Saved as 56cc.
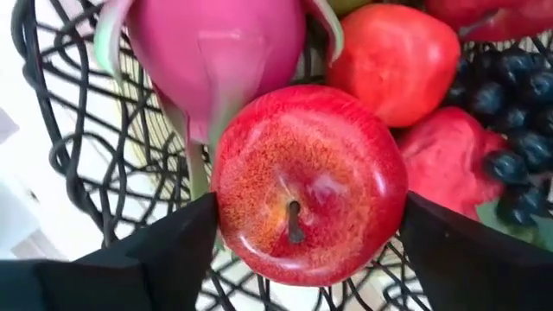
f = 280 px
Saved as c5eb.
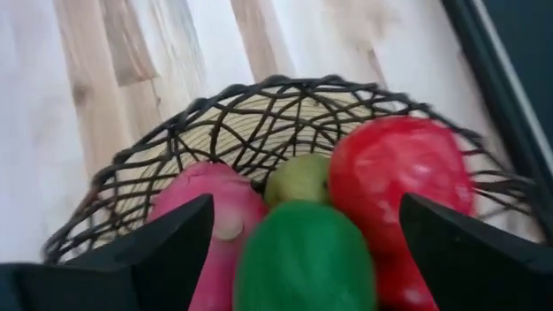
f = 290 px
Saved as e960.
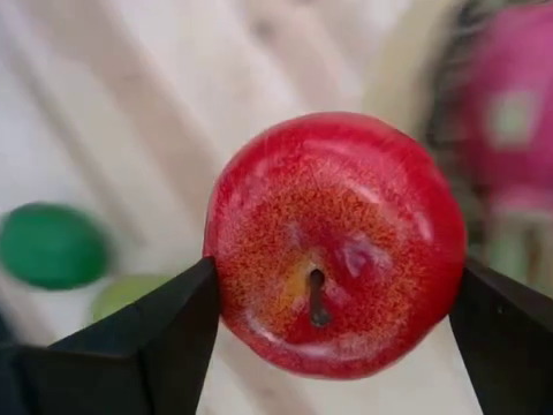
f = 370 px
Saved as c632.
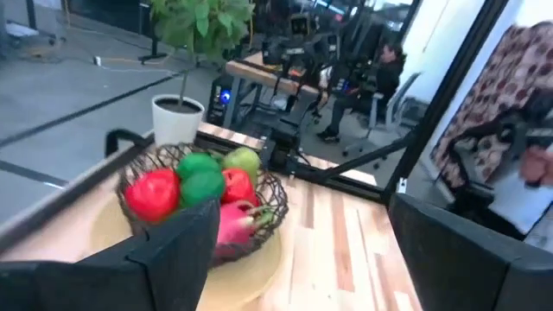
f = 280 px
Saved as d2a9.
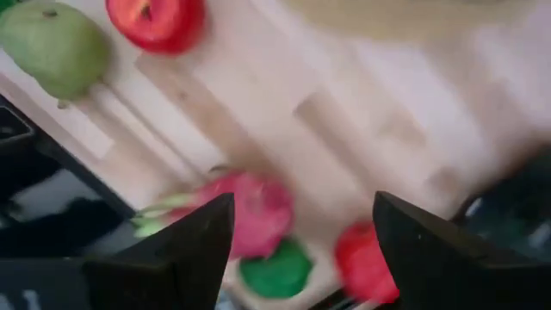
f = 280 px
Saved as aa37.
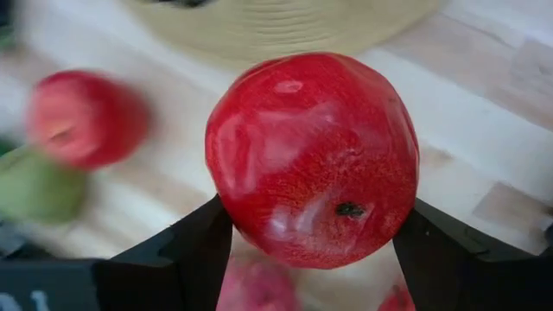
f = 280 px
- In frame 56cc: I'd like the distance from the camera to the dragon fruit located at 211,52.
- Roughly 0.111 m.
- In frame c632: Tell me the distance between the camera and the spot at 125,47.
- It's about 4.747 m away.
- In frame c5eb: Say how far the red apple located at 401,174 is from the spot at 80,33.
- They're about 0.334 m apart.
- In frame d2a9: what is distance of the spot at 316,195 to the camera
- Maybe 0.328 m.
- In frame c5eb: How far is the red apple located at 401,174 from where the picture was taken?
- The camera is 0.129 m from the red apple located at 401,174.
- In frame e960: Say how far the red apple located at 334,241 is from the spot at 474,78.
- Somewhere around 0.176 m.
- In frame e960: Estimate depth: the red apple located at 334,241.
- The depth is 0.088 m.
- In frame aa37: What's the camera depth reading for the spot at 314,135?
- About 0.071 m.
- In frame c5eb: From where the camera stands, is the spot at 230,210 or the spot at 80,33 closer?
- Going with the spot at 230,210.
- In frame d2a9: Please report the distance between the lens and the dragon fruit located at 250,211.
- 0.256 m from the camera.
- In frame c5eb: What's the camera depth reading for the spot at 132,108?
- Roughly 0.281 m.
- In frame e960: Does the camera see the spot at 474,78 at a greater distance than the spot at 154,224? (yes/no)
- no
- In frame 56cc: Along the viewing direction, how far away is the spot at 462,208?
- It's roughly 0.153 m from the lens.
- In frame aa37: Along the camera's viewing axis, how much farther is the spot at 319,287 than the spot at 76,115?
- by 0.072 m
